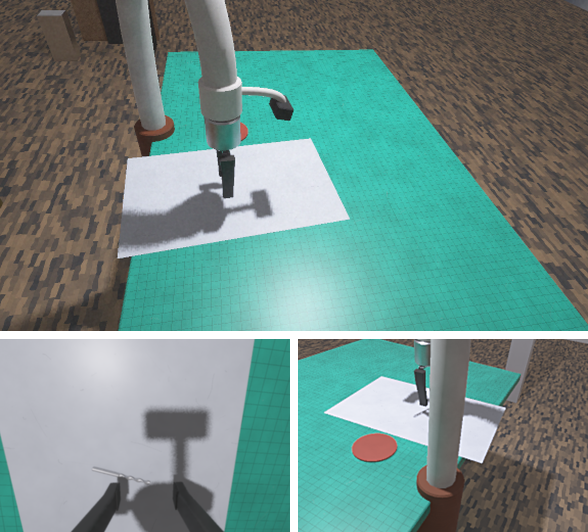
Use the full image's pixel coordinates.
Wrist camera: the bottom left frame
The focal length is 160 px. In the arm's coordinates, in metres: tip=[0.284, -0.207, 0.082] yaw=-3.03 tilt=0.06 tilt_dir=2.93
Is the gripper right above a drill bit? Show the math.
Drill bit: at (118, 475)
Going straight down, the gripper lands at: (145, 476)
Gap right in the picture ≈ -0.032 m
Gap up in the picture ≈ 0.006 m
Picture right, in the arm's axes = (cos(yaw), sin(yaw)) = (cos(-3.03), sin(-3.03)) = (-0.994, -0.111)
Picture up, in the arm's axes = (-sin(yaw), cos(yaw)) = (0.111, -0.994)
Move = gap right · picture right + gap up · picture up = -0.032 · (-0.994, -0.111) + 0.006 · (0.111, -0.994) = (0.032, -0.002) m
New position = tip + move = (0.284, -0.207) + (0.032, -0.002) = (0.316, -0.209) m
Length of the move = √(0.032² + (-0.002)²) = 0.032 m
Lined up (within 0.02 m)? 0.032 ≥ 0.02, so no
